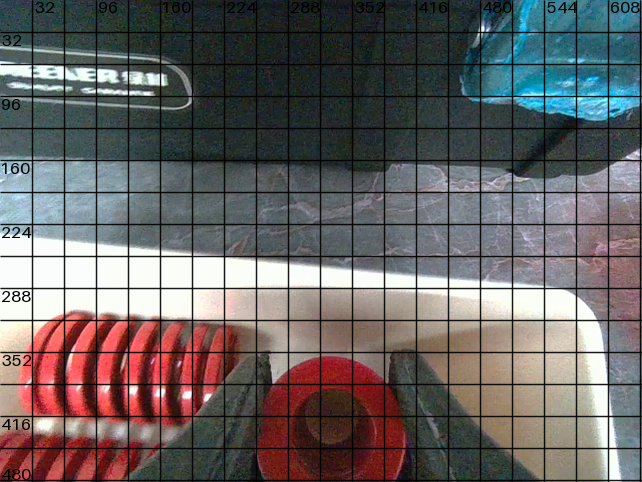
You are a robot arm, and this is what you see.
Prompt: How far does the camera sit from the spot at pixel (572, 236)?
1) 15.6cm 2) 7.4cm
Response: 1)

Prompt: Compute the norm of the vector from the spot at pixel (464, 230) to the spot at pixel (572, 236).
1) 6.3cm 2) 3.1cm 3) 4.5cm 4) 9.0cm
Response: 3)

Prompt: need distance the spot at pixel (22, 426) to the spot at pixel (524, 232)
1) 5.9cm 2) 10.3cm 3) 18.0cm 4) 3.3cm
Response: 3)

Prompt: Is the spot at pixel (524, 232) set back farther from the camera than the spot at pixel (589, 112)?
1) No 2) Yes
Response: 2)

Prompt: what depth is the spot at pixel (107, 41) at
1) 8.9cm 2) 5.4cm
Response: 1)

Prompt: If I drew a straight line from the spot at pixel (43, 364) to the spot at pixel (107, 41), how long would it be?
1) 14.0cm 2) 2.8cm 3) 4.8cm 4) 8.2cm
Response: 4)

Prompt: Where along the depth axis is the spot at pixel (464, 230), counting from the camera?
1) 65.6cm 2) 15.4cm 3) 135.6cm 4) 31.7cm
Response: 2)

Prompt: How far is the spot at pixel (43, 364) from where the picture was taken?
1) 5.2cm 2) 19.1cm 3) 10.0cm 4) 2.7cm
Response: 3)

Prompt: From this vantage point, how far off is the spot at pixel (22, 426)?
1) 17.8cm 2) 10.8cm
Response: 2)

